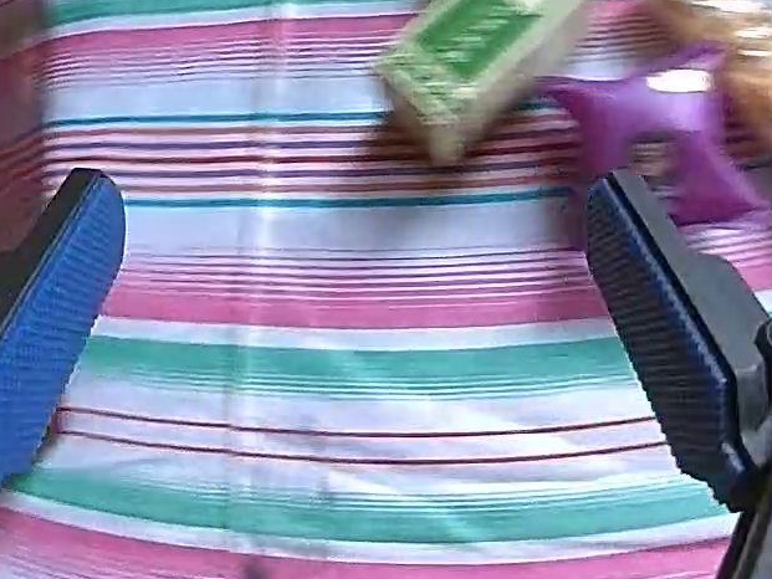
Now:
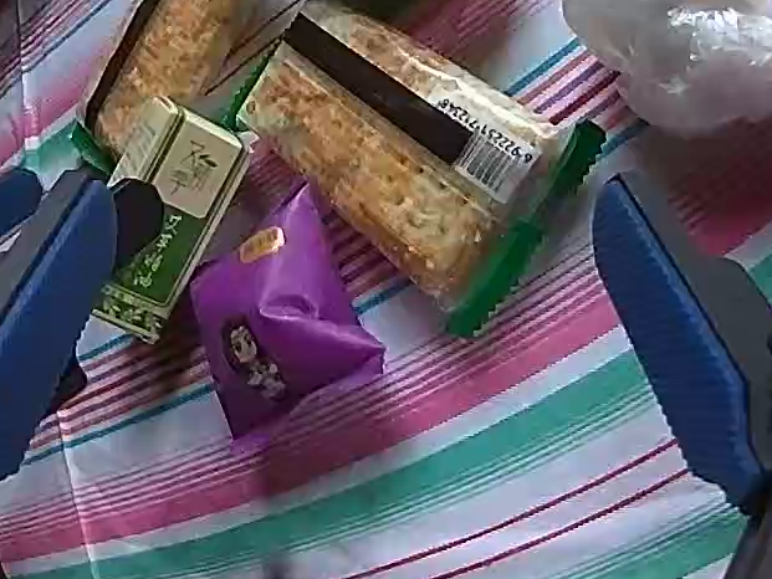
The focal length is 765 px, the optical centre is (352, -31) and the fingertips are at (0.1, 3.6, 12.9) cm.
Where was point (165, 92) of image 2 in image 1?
out of view
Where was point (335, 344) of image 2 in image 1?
[729, 189]
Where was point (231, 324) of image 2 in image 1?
[647, 138]
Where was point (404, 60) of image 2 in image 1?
out of view
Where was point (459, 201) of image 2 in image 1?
out of view
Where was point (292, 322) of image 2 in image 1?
[709, 157]
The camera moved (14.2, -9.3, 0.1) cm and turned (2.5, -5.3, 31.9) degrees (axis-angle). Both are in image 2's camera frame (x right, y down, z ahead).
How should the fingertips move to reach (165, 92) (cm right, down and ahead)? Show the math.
Same point in image 1: out of view, so can't triangulate
Depth ~ 25.8 cm
Right of the camera ~ -6.5 cm
Down from the camera ~ 4.3 cm
Offset = (right, down, depth) - fingertips = (-6.5, 4.3, 25.8) - (0.1, 3.6, 12.9) = (-6.6, 0.7, 12.9) cm
Between the fingers? no
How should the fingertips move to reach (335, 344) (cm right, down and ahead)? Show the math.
Same point in image 1: (729, 189)
Lens distortion: too large to triangulate
Depth ~ 17.1 cm
Right of the camera ~ -0.4 cm
Down from the camera ~ 9.2 cm
Offset = (right, down, depth) - fingertips = (-0.4, 9.2, 17.1) - (0.1, 3.6, 12.9) = (-0.5, 5.6, 4.2) cm
Between the fingers? no
